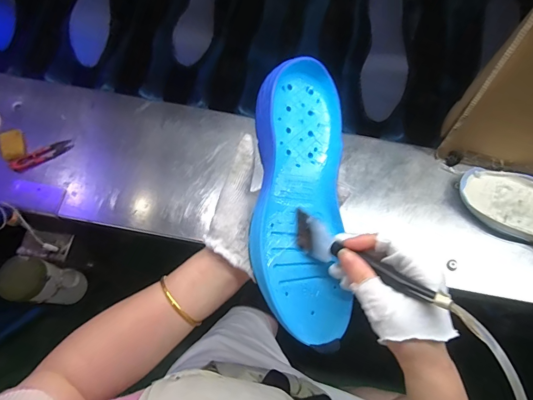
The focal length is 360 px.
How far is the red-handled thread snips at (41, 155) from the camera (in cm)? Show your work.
Endpoints: (10, 168), (73, 143)
Real size: about 11.5 cm
Size in the image = sqrt((73 - 10)^2 + (168 - 143)^2) = 68 px
Depth = focal length * real size / size in the image = 360 * 11.5 / 68 = 60.9 cm
